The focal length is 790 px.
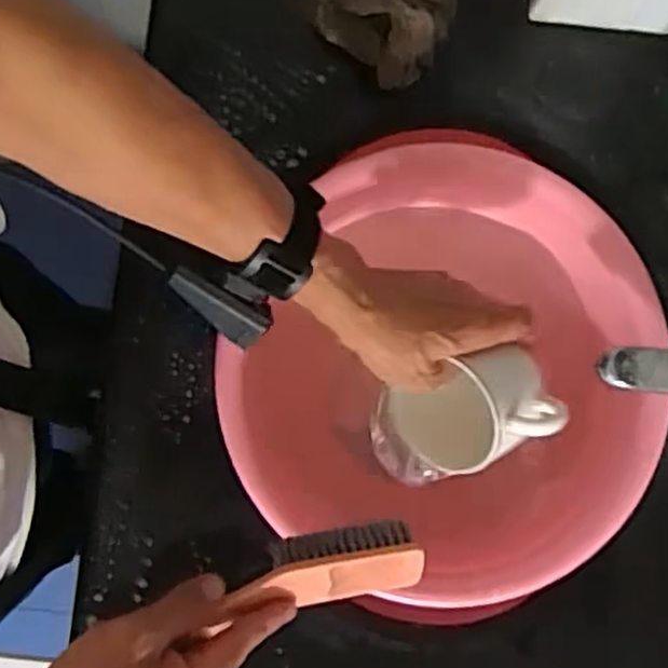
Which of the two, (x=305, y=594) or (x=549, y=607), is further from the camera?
(x=549, y=607)

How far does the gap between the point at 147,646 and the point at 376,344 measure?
0.213 meters

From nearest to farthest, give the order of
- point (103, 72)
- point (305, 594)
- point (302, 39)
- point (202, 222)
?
point (103, 72), point (202, 222), point (305, 594), point (302, 39)

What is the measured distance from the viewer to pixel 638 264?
2.022 ft

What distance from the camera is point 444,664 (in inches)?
23.04

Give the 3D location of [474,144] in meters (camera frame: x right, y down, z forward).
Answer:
(0.111, -0.152, 0.629)

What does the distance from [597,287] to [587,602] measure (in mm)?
243

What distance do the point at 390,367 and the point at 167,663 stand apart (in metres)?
0.212

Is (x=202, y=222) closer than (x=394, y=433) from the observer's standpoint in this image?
Yes

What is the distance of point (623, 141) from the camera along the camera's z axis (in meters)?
0.652

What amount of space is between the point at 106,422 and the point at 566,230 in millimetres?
394

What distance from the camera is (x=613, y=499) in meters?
0.599

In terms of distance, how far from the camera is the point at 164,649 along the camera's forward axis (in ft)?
1.430

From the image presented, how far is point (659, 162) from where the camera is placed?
65.2cm

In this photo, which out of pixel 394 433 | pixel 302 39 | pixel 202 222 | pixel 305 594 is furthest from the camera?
pixel 302 39

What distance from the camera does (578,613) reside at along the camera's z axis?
606 mm

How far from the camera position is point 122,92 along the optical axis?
0.361 metres

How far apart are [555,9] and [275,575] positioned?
1.592ft

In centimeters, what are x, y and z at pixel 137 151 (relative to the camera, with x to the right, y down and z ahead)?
(-9.6, -9.0, 38.2)

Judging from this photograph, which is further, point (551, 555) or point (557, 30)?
point (557, 30)

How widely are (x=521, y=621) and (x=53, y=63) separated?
1.657 ft

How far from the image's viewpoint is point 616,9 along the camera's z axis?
24.81 inches

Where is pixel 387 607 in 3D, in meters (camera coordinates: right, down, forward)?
(0.039, 0.201, 0.585)
